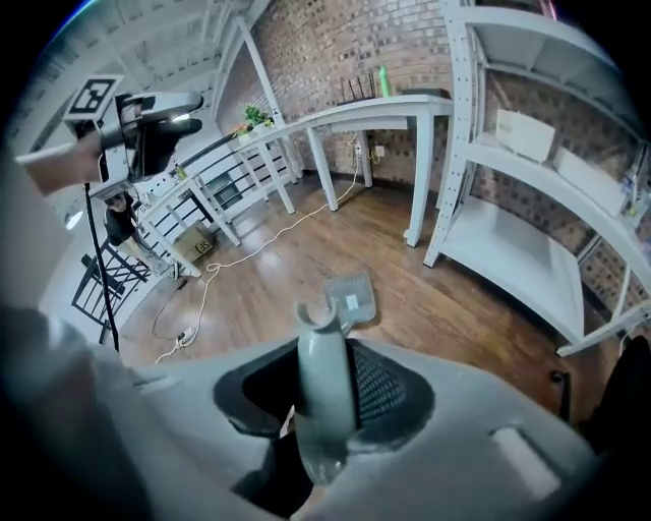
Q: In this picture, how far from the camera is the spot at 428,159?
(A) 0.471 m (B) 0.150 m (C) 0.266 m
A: (A)
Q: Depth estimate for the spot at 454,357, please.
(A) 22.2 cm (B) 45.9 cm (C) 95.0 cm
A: (B)
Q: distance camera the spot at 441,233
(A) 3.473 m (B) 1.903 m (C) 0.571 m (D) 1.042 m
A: (C)
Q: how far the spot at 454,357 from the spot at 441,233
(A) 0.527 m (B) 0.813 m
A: (A)
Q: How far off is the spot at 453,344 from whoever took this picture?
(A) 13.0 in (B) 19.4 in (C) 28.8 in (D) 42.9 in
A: (B)
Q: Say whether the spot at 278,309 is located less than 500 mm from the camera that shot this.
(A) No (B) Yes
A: (A)
